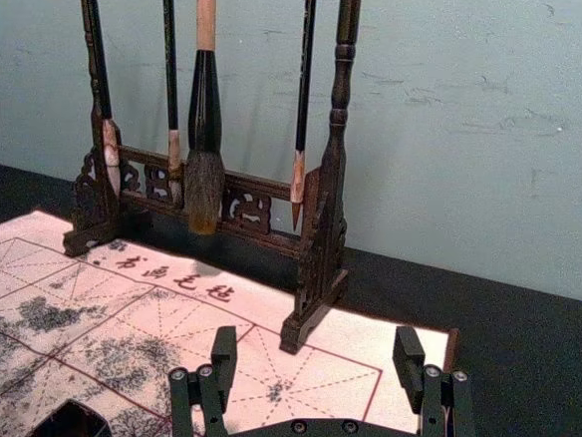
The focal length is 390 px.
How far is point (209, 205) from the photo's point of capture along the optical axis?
31.4cm

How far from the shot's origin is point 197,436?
0.722 feet

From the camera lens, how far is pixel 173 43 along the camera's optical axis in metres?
0.306

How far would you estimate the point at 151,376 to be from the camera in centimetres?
25.8

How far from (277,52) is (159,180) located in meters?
0.176

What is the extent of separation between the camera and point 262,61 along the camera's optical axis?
0.411 metres

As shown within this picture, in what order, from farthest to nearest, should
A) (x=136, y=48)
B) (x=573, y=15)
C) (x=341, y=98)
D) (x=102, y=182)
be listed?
1. (x=136, y=48)
2. (x=102, y=182)
3. (x=573, y=15)
4. (x=341, y=98)

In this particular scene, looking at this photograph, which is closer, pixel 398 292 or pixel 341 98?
pixel 341 98

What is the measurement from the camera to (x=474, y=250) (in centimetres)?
38.3

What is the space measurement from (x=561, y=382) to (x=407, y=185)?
0.205m

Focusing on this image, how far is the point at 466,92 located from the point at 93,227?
1.262 ft

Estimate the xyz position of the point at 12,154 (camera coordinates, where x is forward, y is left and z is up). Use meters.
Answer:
(0.640, 0.453, 0.105)

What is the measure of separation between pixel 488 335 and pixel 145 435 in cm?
25.3

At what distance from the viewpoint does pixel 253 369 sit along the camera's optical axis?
0.871 ft

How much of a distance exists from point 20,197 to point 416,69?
1.707ft

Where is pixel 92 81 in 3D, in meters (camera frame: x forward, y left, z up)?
(0.364, 0.185, 0.128)

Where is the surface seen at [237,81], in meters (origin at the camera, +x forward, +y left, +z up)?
(0.428, 0.058, 0.150)

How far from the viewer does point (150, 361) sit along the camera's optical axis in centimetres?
27.0

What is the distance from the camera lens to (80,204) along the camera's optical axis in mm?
388

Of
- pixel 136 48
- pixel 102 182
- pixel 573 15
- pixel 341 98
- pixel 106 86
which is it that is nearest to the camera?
pixel 341 98

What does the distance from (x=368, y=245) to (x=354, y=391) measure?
0.196 m

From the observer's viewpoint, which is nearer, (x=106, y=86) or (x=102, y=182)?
(x=106, y=86)

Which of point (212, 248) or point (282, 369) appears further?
point (212, 248)
